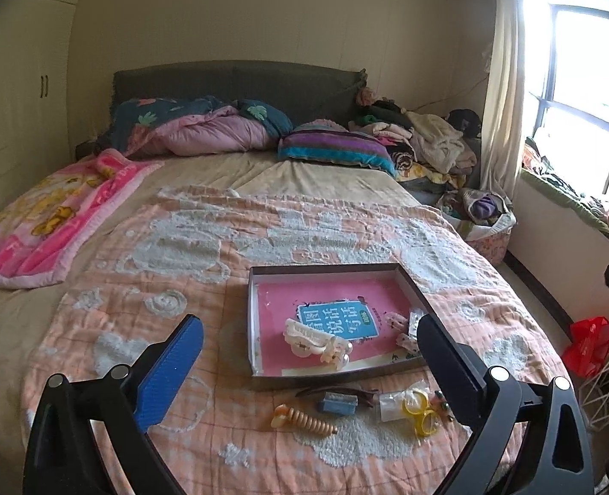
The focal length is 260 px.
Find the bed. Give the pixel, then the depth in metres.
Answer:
[266, 230], 0.648 metres

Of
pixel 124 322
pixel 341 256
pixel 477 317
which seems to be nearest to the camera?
pixel 124 322

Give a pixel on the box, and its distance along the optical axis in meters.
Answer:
[262,315], 0.419 meters

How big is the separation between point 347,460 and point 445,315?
1.089ft

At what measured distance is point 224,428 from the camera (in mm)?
252

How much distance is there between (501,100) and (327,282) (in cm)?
192.1

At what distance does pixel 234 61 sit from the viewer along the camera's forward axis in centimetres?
172.8

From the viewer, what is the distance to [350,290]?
0.49 metres

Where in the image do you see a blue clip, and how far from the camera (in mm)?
[338, 402], 276 mm

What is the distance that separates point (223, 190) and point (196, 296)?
18.05 inches

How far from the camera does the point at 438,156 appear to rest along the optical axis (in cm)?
158.7

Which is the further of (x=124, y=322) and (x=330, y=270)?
(x=330, y=270)

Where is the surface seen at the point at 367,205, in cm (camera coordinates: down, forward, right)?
(-14.0, 84.8, 20.9)

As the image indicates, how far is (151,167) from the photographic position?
101.5 centimetres

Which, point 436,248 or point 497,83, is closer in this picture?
point 436,248

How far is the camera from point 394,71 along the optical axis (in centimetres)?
187.9

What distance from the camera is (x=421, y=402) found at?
279 mm

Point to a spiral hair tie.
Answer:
(305, 418)

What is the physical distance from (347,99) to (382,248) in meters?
1.74

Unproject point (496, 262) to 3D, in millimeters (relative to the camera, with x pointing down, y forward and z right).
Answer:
(107, 1442, 1300)

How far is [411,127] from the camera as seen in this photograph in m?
1.72
